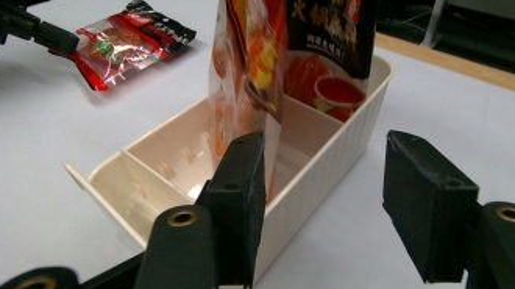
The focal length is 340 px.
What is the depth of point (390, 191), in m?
0.097
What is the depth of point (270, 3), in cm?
11.2
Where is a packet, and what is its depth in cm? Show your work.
Position in the image: (136, 36)
Edge pixels: (78, 67), (169, 19)
Size in the image = sqrt((169 - 78)**2 + (67 - 19)**2) = 103 px
Physical size ~ 13.4 cm
Distance = focal length * physical size / size in the image = 340 * 13.4 / 103 = 44.2 cm
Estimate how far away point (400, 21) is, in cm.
194.8
